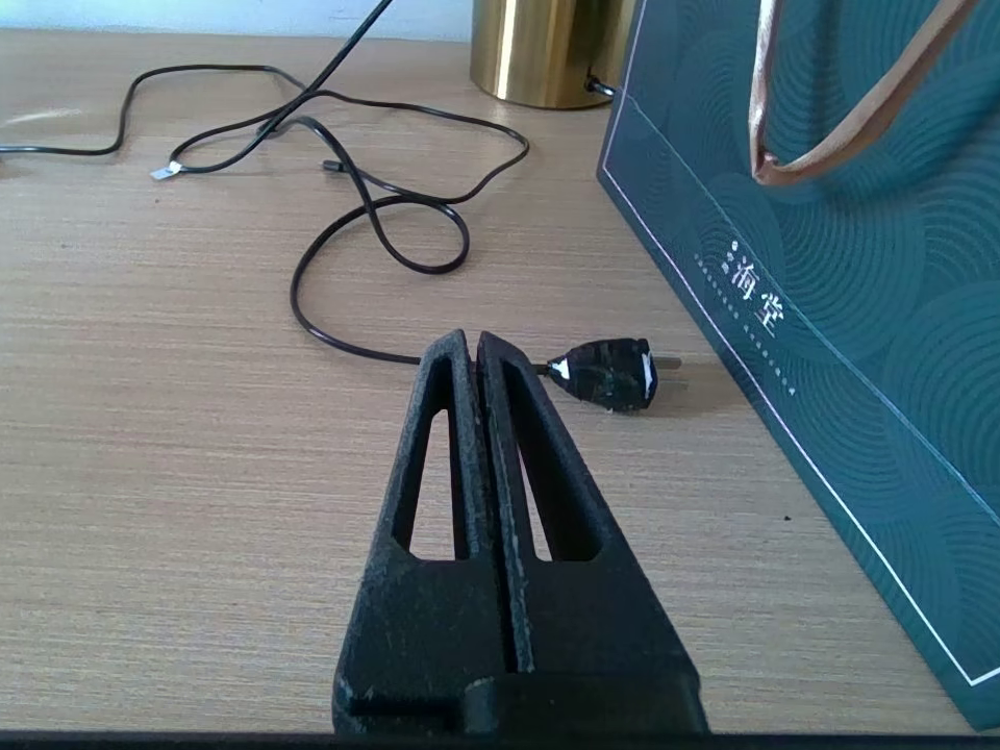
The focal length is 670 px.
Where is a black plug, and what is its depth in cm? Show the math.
Pixel: (606, 372)
Edge pixels: (596, 341), (596, 404)
Size in the image = 404 - 341 = 63 px
True size ~ 2.8 cm
Distance = focal length * true size / size in the image = 670 * 2.8 / 63 = 29.8 cm
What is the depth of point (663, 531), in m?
0.262
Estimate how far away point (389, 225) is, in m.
0.390
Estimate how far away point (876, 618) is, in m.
0.240
